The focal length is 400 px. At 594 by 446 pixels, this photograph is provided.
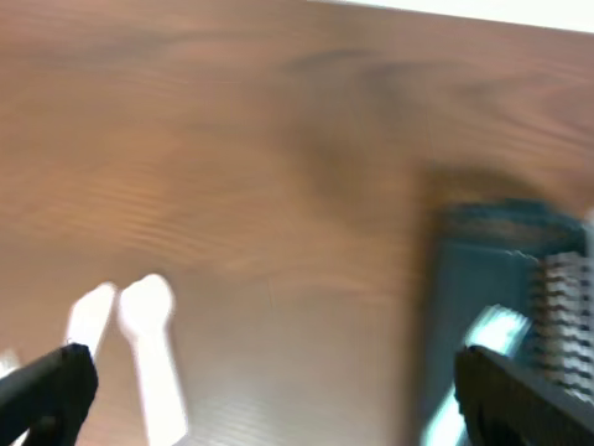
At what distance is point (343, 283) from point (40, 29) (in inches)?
19.64

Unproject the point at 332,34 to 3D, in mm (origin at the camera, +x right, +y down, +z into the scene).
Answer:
(42, -227, 487)

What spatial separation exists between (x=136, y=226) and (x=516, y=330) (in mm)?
403

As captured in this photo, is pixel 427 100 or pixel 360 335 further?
pixel 427 100

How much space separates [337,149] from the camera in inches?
17.81

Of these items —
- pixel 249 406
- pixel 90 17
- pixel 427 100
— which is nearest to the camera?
pixel 249 406

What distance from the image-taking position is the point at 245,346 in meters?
0.403

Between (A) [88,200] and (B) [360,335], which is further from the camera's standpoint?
(A) [88,200]

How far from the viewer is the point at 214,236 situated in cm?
43.0

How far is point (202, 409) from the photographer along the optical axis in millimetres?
389

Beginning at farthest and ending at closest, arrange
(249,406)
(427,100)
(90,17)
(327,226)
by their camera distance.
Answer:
(90,17) > (427,100) > (327,226) > (249,406)

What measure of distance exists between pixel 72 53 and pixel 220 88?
201 mm

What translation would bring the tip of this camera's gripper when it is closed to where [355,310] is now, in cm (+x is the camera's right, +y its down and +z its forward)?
(6.6, 5.4, 31.6)

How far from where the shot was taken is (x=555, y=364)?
14.49 inches

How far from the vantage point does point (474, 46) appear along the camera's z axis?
1.578 feet

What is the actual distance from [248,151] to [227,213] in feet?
0.247

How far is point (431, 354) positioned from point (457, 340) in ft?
0.097

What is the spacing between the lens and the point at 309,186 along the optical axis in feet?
1.452

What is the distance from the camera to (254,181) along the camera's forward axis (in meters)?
0.444

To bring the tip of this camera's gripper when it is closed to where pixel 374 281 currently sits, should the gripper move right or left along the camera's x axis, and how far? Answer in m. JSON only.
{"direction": "right", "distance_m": 0.086}

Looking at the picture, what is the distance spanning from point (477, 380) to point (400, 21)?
0.495 metres

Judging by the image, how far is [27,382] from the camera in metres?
0.070

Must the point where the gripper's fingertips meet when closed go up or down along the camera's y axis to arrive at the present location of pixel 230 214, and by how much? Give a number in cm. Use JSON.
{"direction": "up", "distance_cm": 4.3}

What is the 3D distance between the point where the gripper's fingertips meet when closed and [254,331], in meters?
0.323

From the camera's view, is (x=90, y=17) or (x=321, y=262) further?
(x=90, y=17)

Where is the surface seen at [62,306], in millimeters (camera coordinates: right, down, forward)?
(-252, 90, 413)

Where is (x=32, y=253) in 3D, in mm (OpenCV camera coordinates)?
(-295, 34, 427)
